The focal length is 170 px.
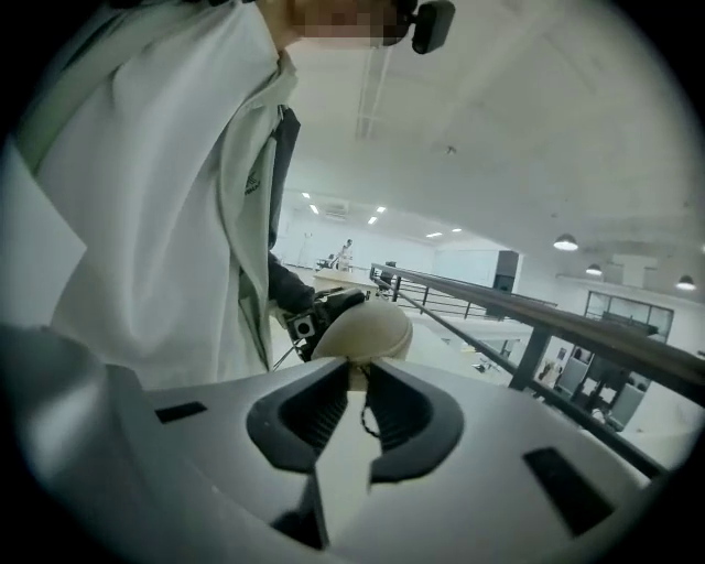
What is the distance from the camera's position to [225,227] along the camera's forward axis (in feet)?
0.529

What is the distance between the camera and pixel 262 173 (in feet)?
0.705

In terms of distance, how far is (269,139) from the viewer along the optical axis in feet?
0.679

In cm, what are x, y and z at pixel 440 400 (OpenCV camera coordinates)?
(3.5, 5.1, 5.5)

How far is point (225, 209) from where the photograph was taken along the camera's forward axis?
0.155 metres

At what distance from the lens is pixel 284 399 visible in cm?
5.7

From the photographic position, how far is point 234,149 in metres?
0.143

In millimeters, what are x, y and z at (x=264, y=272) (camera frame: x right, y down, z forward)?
(-132, -7, 230)

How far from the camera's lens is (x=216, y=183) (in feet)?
0.449

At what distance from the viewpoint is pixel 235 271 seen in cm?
19.3

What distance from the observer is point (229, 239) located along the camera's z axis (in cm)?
17.2

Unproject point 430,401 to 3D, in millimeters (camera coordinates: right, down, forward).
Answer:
(31, 50, 55)
